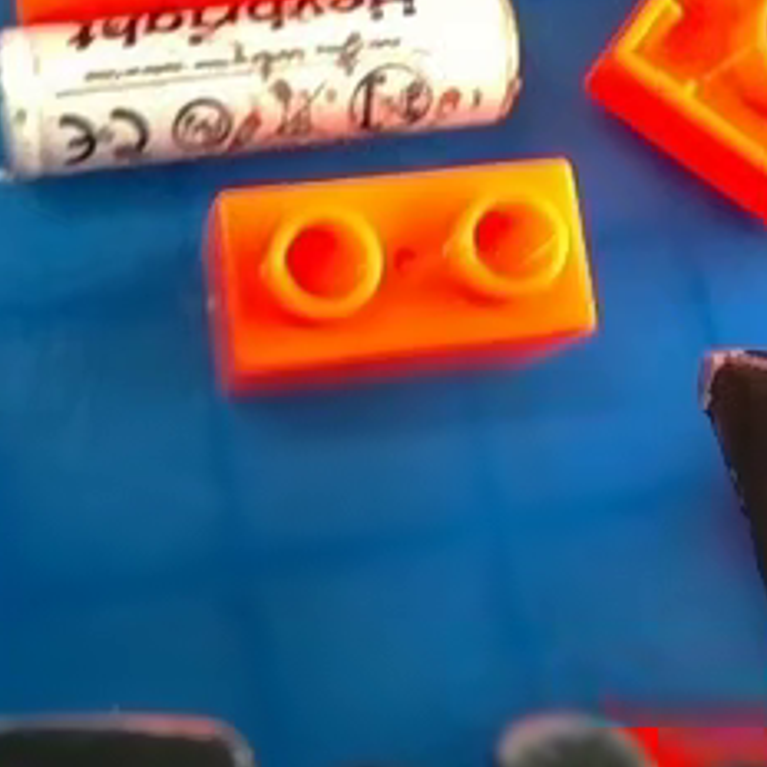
Input: What's the battery @ (408,57)'s width?
Output: ~0.013 m
Input: How long do you think the battery @ (408,57) is?
Output: ~0.047 m
Input: Estimate the true distance between the orange brick @ (371,276) and the battery @ (408,57).
Output: ~0.024 m
